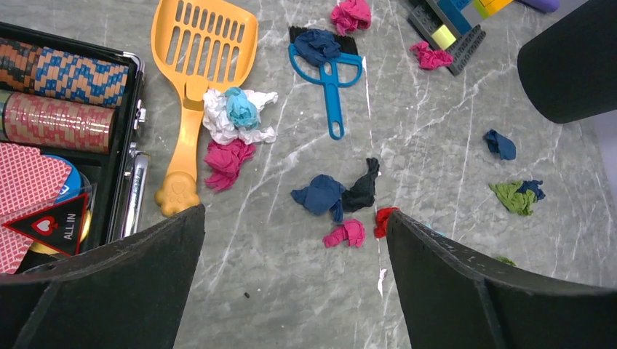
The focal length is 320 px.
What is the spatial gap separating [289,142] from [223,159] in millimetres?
93

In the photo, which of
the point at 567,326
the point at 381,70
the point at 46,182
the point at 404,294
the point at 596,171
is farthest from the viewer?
the point at 596,171

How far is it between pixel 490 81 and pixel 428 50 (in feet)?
0.533

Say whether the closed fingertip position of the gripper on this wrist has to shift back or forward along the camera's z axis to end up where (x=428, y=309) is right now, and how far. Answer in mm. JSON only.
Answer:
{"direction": "back", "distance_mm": 54}

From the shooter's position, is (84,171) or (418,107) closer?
(84,171)

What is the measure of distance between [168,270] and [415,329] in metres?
0.089

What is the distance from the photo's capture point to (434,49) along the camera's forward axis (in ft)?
1.695

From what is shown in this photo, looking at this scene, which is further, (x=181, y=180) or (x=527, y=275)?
(x=181, y=180)

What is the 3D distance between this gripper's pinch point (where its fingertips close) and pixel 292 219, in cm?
20.3

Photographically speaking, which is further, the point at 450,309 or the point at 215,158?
the point at 215,158

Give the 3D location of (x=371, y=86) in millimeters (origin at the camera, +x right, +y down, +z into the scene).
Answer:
(90, -127, 446)

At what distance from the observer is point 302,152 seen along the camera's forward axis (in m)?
0.375

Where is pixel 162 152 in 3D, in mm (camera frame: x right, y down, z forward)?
(-144, -24, 311)

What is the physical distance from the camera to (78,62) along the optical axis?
10.13 inches

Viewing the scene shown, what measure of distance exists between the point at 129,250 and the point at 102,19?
33.2 cm

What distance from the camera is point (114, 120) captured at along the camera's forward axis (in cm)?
26.8

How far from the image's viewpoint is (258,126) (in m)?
0.360

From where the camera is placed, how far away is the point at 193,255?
0.450 ft

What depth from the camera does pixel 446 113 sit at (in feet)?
1.630

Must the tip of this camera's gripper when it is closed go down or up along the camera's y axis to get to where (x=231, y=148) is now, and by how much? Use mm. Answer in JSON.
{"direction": "up", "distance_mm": 46}

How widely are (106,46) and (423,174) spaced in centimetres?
41.2

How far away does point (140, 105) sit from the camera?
11.00 inches

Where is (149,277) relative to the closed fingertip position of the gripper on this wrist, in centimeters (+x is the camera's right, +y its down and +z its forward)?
(-4.4, 1.5, -5.0)

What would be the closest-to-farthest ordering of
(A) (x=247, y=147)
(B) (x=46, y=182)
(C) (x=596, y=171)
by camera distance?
1. (B) (x=46, y=182)
2. (A) (x=247, y=147)
3. (C) (x=596, y=171)

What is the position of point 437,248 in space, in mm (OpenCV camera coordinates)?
(40, 22, 97)

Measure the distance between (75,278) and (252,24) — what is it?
1.158ft

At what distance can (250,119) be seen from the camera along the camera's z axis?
1.022 feet
